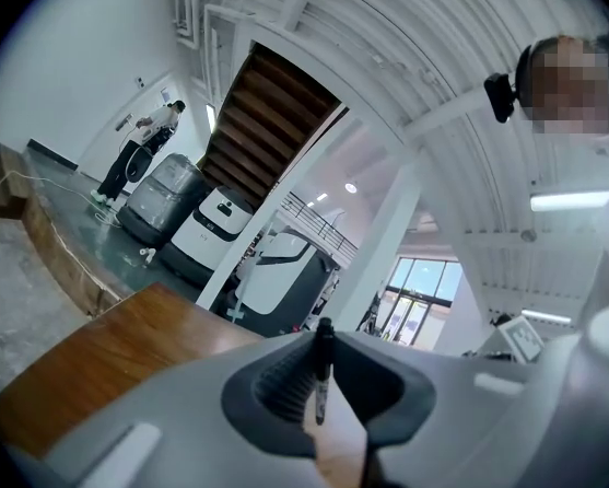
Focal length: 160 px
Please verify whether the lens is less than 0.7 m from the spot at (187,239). no
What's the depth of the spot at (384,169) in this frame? 5.07 m
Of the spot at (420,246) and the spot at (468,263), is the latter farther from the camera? no
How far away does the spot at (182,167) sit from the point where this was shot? 1.60 m
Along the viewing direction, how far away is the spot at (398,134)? 1.33 m
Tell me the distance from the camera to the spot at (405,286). 6.65 m
